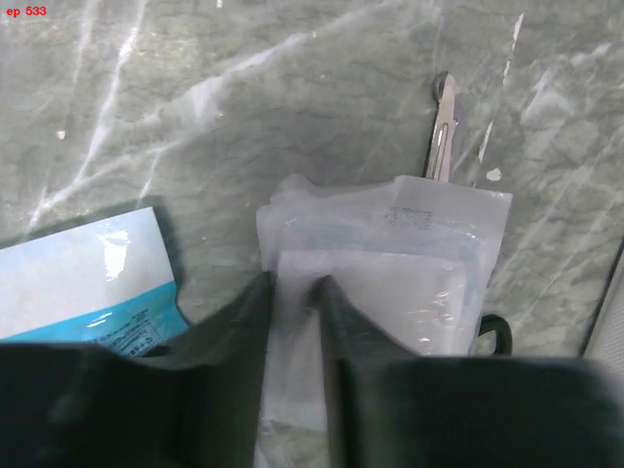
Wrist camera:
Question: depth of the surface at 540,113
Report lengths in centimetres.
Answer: 16

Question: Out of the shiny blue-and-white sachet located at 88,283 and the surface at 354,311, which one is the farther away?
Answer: shiny blue-and-white sachet located at 88,283

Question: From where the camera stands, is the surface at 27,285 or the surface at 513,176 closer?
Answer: surface at 27,285

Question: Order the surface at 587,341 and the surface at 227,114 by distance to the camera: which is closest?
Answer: surface at 227,114

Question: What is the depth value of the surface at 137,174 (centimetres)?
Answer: 13

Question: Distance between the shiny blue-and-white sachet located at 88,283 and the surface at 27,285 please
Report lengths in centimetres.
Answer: 2

